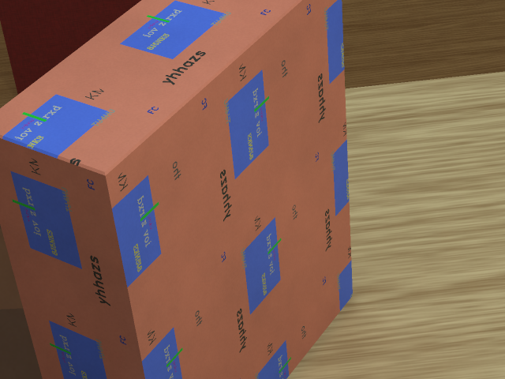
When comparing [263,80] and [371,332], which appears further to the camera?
[371,332]

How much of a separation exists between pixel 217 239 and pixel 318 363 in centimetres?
13.5

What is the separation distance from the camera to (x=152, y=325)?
460 millimetres

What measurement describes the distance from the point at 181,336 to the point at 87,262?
6.0cm

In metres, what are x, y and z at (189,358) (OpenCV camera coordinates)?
(-0.026, 0.069, 0.493)

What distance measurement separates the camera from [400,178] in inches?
27.61

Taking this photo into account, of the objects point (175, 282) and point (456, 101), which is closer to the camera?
point (175, 282)

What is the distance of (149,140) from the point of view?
421 mm

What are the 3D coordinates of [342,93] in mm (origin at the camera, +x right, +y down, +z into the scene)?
(41, -43, 544)

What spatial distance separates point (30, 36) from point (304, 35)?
5.335ft

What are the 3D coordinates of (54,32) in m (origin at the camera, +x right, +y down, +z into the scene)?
(-0.339, -0.269, 2.059)

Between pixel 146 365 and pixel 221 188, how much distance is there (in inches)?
2.96

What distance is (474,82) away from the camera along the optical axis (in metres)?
0.77

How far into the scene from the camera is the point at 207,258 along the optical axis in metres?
0.48

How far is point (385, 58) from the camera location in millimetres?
2174

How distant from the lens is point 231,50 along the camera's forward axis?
459 mm

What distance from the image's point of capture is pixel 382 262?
646 mm

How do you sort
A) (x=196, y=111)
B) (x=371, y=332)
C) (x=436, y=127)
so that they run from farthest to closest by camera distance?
1. (x=436, y=127)
2. (x=371, y=332)
3. (x=196, y=111)

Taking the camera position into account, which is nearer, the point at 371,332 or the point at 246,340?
the point at 246,340

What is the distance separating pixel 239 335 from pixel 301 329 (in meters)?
0.06

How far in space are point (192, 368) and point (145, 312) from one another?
55 millimetres

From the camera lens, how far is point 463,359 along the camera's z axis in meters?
0.59

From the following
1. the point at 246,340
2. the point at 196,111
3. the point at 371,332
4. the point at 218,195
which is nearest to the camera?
the point at 196,111
